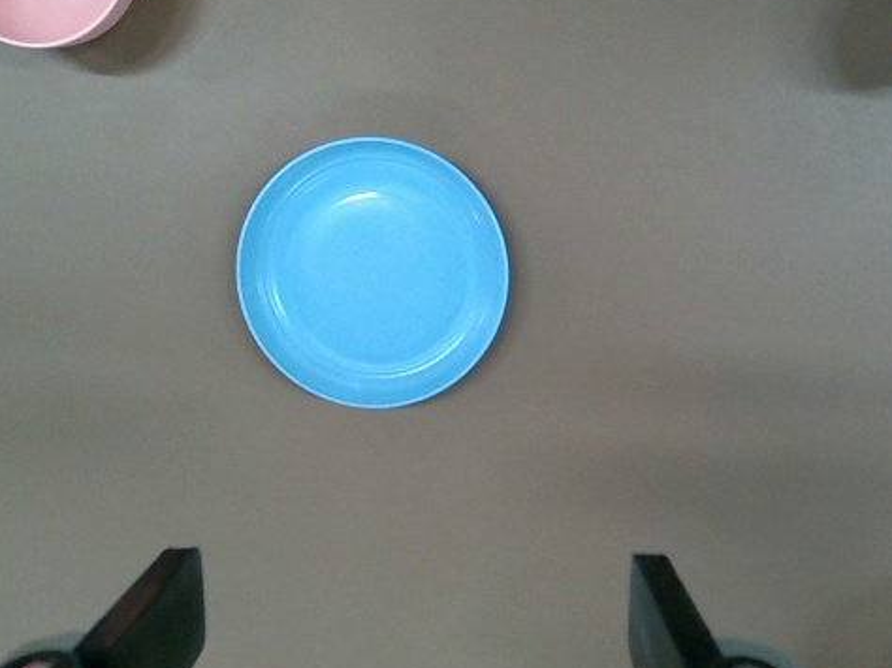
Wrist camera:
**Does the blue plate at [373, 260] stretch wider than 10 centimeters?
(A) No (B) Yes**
(B)

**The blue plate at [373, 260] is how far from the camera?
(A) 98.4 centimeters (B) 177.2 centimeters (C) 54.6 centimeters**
(C)

